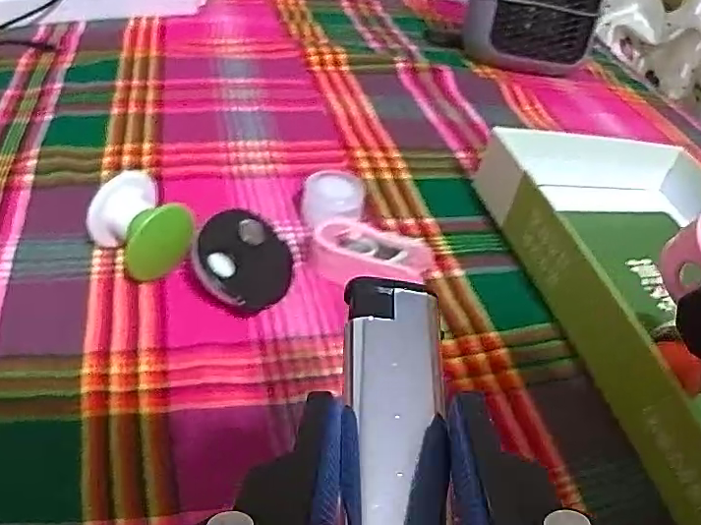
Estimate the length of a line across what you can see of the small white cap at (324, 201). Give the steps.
True size ≈ 2.9 cm
Endpoints: (300, 201), (365, 201)
Size in pixels = 365 - 300 = 65 px
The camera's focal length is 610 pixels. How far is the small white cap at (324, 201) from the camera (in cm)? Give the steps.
Depth = focal length · true size / size in pixels = 610 · 2.9 / 65 = 27.2 cm
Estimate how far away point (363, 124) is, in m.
0.355
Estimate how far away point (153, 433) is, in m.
0.177
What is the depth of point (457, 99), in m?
0.414
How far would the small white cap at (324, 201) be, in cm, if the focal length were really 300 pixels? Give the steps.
Depth = focal length · true size / size in pixels = 300 · 2.9 / 65 = 13.4 cm
